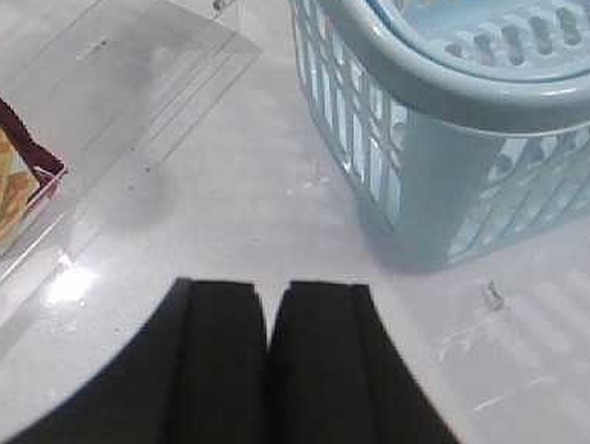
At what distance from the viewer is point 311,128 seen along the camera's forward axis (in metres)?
0.473

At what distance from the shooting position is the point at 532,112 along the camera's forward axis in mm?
250

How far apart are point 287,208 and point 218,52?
136mm

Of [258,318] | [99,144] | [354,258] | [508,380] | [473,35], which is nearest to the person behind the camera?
[258,318]

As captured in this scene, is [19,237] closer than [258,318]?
No

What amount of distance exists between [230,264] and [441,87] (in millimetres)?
203

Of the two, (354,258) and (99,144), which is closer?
(354,258)

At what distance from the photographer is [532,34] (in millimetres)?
507

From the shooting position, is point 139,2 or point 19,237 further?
point 139,2

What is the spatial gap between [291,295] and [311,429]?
0.031 metres

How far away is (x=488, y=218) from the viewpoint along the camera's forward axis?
369mm

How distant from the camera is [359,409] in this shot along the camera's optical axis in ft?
0.281

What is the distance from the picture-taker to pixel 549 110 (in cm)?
25.1

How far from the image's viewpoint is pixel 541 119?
25.3cm

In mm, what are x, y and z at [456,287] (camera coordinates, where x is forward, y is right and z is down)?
(415, 88, 35)

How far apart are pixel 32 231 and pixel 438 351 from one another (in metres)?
0.235

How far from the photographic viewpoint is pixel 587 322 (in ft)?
1.332

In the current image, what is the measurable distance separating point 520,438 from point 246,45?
300mm

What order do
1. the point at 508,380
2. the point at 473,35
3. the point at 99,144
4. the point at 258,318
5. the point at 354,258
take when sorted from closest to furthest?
the point at 258,318 → the point at 508,380 → the point at 354,258 → the point at 99,144 → the point at 473,35

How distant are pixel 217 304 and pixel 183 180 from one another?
0.350 meters

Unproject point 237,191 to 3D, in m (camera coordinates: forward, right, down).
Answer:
(0.448, -0.035, -0.018)

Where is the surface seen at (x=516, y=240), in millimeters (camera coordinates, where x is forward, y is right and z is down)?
(420, 122, 10)

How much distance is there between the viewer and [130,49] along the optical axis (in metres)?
0.509
